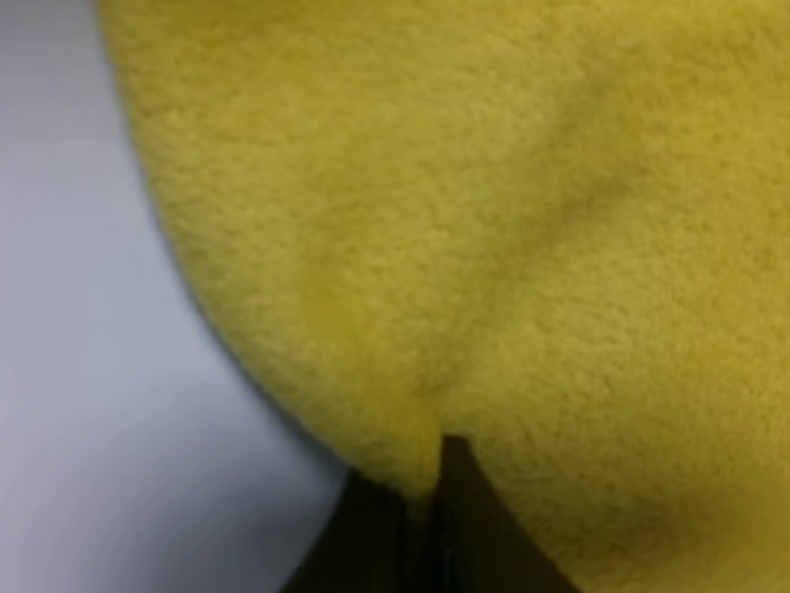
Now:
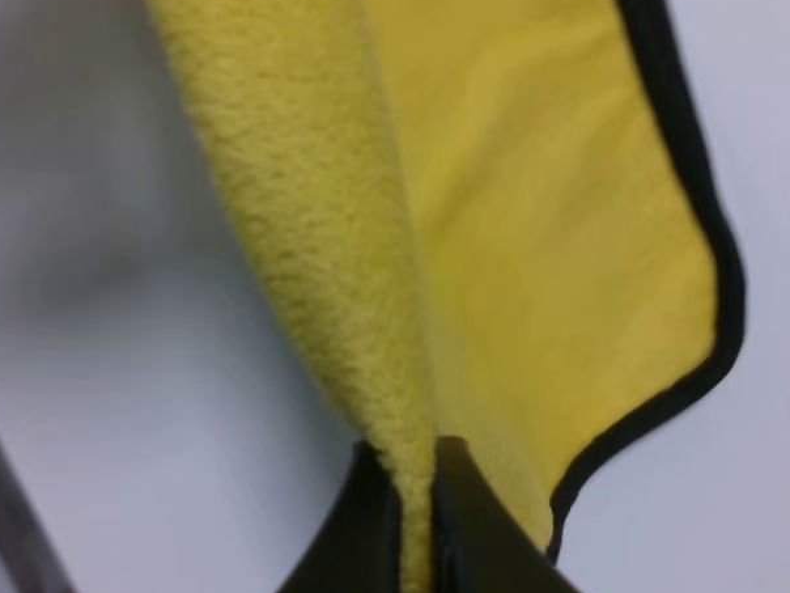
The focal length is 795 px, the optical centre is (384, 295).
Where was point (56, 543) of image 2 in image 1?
out of view
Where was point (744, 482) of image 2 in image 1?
out of view
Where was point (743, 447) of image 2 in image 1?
out of view
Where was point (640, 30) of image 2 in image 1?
out of view
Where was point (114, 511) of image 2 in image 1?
out of view
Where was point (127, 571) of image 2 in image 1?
out of view
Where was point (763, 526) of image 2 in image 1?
out of view
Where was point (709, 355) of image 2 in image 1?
out of view
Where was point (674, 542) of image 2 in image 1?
out of view
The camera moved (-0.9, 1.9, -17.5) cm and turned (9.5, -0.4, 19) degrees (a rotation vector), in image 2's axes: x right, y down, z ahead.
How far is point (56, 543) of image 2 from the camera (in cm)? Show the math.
In image 1: out of view, so can't triangulate
Estimated depth ≈ 27.0 cm
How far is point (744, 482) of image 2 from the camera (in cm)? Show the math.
In image 1: out of view, so can't triangulate
Estimated depth ≈ 30.6 cm
